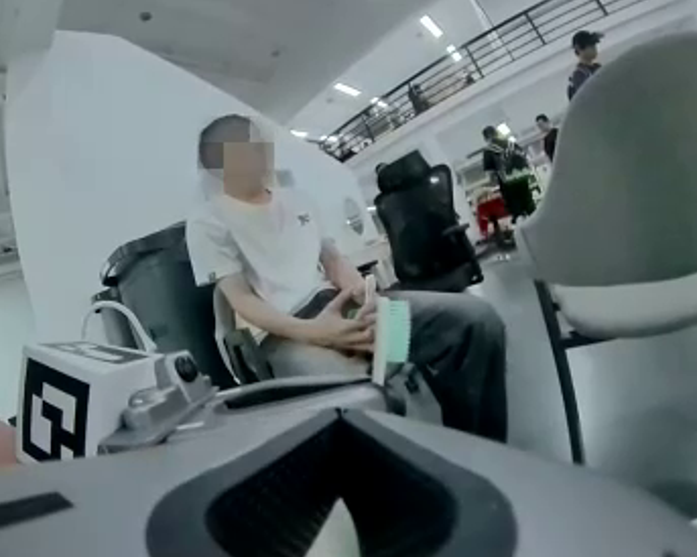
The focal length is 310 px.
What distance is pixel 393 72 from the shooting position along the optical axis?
5.83 meters

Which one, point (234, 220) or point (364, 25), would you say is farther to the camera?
point (364, 25)

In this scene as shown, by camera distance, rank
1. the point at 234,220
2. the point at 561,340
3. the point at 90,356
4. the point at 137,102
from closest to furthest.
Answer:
the point at 90,356, the point at 561,340, the point at 234,220, the point at 137,102

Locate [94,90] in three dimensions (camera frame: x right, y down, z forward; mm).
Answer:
(-2039, -1472, 1761)

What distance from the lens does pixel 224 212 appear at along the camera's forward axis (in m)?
0.78

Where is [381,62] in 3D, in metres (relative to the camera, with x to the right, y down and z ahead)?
(0.688, -4.524, 5.512)

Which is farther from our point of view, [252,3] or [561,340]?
[252,3]

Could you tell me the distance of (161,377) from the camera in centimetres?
16.5

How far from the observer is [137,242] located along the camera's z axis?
0.93m

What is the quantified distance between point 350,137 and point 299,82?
5.597 feet

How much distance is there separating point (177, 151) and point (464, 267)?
2.50m

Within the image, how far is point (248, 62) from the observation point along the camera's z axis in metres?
5.01

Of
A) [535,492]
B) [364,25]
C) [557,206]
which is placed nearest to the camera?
[535,492]

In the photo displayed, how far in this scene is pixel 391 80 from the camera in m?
6.06

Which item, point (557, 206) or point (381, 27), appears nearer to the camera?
point (557, 206)

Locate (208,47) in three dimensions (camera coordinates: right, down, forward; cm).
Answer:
(-248.2, -402.9, 426.2)

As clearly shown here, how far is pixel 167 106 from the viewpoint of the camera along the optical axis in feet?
7.77

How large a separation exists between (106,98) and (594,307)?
3.14 metres

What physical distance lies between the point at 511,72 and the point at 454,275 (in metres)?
4.39

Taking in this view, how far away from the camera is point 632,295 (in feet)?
1.30

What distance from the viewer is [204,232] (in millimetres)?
749

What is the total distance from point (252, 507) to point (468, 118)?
5.52 metres

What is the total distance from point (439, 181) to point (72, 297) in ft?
5.90
